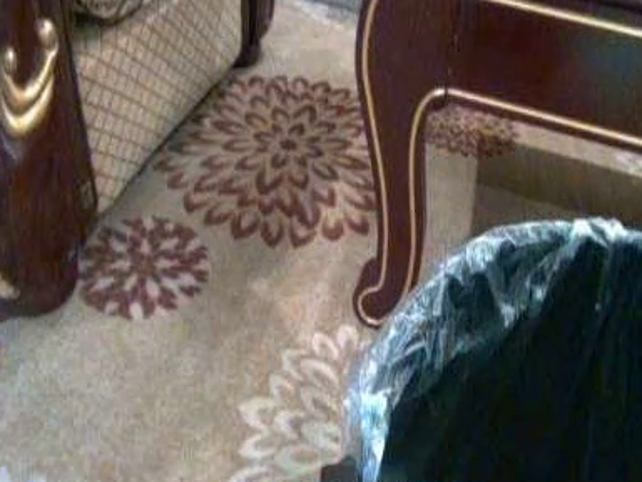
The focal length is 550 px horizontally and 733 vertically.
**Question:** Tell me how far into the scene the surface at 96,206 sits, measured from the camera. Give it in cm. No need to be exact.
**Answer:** ~90 cm

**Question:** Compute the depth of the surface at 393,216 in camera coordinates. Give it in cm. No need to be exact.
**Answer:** ~78 cm

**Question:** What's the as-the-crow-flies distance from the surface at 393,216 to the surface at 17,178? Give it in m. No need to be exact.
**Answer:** ~0.50 m

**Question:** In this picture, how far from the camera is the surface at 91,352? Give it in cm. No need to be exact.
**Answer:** ~80 cm

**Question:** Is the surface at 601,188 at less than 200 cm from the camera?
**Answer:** Yep

